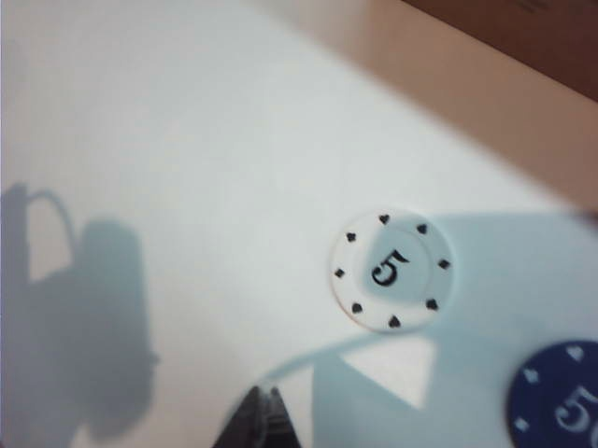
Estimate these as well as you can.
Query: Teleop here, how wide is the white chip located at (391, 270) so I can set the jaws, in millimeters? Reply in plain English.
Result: A gripper closing on the white chip located at (391, 270) needs an opening of about 38 mm.
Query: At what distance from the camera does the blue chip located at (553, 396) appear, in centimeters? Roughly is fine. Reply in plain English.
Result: The blue chip located at (553, 396) appears at a camera distance of 11 cm.
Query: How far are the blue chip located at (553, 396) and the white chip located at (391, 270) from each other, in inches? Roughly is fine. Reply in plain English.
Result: The straight-line distance between the blue chip located at (553, 396) and the white chip located at (391, 270) is 2 in.
